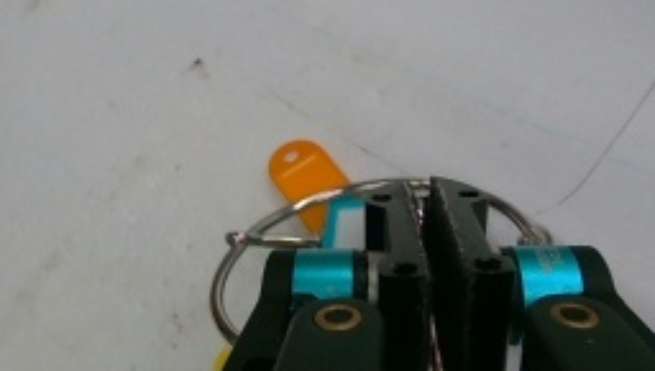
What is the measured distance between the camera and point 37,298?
22.1cm

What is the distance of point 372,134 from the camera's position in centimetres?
20.5

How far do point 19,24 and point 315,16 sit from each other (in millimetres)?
172

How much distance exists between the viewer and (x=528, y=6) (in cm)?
20.9

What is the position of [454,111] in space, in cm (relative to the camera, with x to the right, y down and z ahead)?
(4.6, -2.7, 19.9)

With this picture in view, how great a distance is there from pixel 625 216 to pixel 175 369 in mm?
153

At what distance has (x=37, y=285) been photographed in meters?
0.224

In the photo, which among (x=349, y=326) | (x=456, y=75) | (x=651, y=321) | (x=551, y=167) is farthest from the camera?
(x=456, y=75)

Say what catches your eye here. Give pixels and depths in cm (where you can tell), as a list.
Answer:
- orange tag (308, 175): 20.1 cm
- metal key ring (234, 262)

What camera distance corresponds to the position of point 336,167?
200mm

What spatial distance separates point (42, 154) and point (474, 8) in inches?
7.73

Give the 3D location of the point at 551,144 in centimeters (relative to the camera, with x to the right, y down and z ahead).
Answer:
(7.5, -1.4, 18.1)

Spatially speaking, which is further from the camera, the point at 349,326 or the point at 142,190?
the point at 142,190

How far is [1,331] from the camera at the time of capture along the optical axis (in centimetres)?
21.9

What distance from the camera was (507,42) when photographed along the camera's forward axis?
20.5cm

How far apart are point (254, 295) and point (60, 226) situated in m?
0.096

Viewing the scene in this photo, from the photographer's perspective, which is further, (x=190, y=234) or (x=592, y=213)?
(x=190, y=234)

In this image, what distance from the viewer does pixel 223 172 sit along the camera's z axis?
21.9 cm
